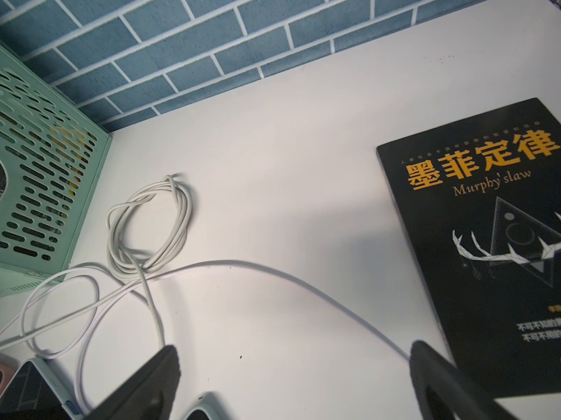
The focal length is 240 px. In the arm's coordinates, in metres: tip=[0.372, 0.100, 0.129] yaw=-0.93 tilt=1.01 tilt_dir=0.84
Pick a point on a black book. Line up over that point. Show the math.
Black book: at (516, 254)
Where the gripper would land: (330, 355)
Gap right in the image ≈ 0.149 m
Gap up in the image ≈ 0.064 m
Image right, in the arm's axes = (cos(yaw), sin(yaw)) = (cos(-0.93), sin(-0.93)) = (0.598, -0.802)
Image up, in the arm's axes = (-sin(yaw), cos(yaw)) = (0.802, 0.598)
Move = gap right * image right + gap up * image up = 0.149 * (0.598, -0.802) + 0.064 * (0.802, 0.598) = (0.140, -0.081) m
Goal = tip + move = (0.372, 0.100) + (0.140, -0.081) = (0.512, 0.019) m
Length of the move = sqrt(0.140^2 + (-0.081)^2) = 0.162 m
Lined up before the move (within 0.02 m)? 0.162 >= 0.02, so no
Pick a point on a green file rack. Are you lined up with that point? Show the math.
Green file rack: at (39, 182)
Where the gripper would land: (330, 355)
Gap right in the image ≈ -0.369 m
Gap up in the image ≈ 0.191 m
Image right, in the arm's axes = (cos(yaw), sin(yaw)) = (cos(-0.93), sin(-0.93)) = (0.598, -0.802)
Image up, in the arm's axes = (-sin(yaw), cos(yaw)) = (0.802, 0.598)
Move = gap right * image right + gap up * image up = -0.369 * (0.598, -0.802) + 0.191 * (0.802, 0.598) = (-0.067, 0.410) m
Goal = tip + move = (0.372, 0.100) + (-0.067, 0.410) = (0.305, 0.510) m
Length of the move = sqrt((-0.067)^2 + 0.410^2) = 0.415 m
Lined up (within 0.02 m)? 0.415 >= 0.02, so no
